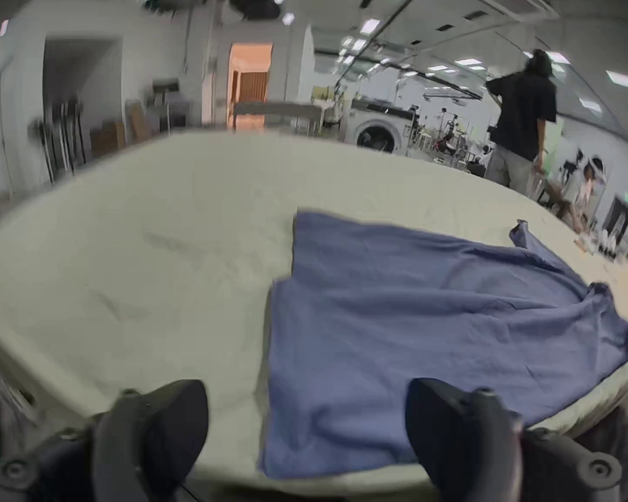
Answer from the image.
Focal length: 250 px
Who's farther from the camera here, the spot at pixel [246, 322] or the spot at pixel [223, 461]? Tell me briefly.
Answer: That would be the spot at pixel [246, 322].
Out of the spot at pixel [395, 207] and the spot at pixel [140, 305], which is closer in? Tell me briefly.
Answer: The spot at pixel [140, 305] is closest.
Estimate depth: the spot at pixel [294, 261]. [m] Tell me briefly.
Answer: 0.273 meters or so.
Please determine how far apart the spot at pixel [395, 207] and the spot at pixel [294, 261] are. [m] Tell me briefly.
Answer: Somewhere around 0.282 meters.
